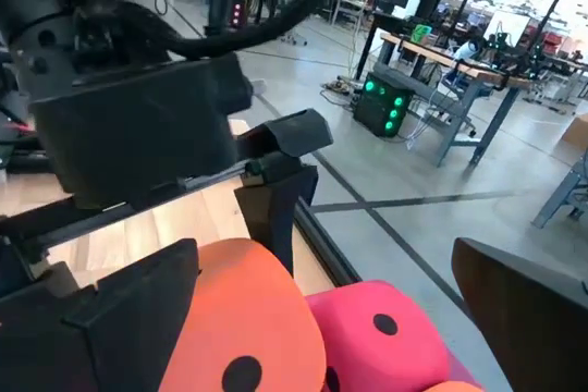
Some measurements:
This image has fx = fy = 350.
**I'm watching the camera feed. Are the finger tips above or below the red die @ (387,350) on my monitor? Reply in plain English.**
The finger tips appear above the red die @ (387,350) in the picture.

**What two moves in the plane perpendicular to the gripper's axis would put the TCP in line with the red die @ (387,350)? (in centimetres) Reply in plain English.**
The in-plane displacement from the gripper axis to the red die @ (387,350) amounts to 4.7 centimetres to the right and 11.4 centimetres down.

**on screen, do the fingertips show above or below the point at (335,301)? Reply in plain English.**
The fingertips appear above the point at (335,301) in the photo.

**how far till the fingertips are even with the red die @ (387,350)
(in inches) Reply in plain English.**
Moving straight along its axis, the tool tip reaches the level of the red die @ (387,350) after 3.1 inches.

